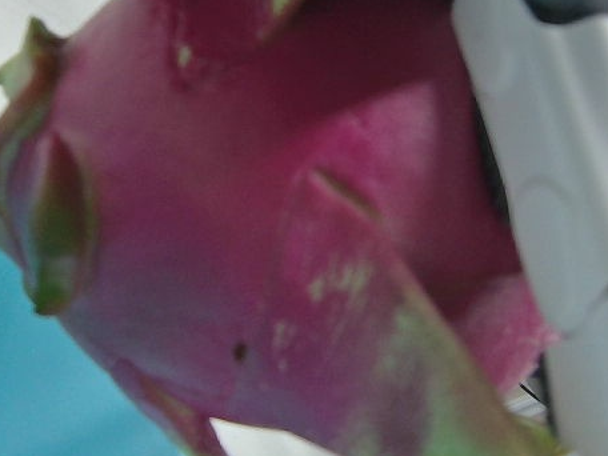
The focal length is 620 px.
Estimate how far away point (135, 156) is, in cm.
8.9
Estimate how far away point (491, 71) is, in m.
0.076
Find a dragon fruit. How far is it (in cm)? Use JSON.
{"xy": [228, 178], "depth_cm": 8.5}
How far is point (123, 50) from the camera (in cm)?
9.3
